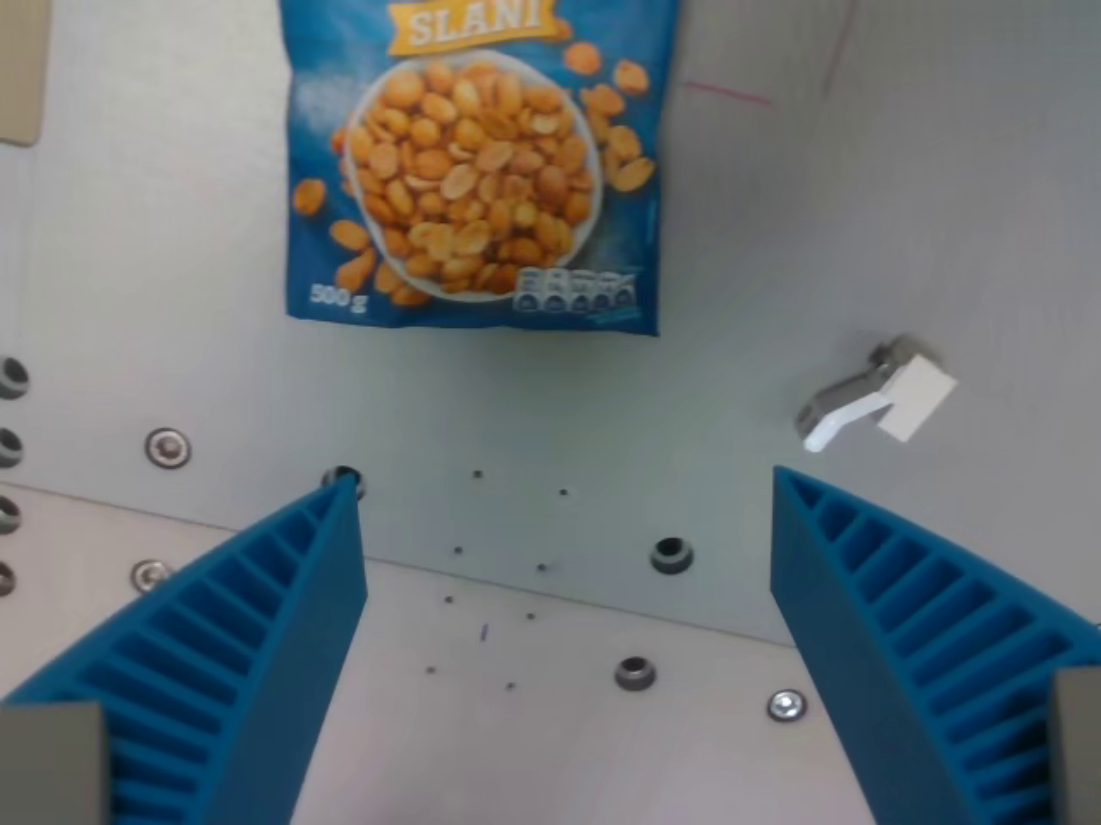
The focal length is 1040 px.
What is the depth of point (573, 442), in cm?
42.3
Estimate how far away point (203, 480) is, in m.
0.427
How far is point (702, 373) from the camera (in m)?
0.411
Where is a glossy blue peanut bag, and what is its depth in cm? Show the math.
Position in the image: (472, 136)
Opposite edges: (291, 167), (656, 167)
Size in the image = 656 - 291 = 365 px
Physical size ≈ 12.7 cm
Depth = focal length × physical size / size in the image = 1040 × 12.7 / 365 = 36.2 cm
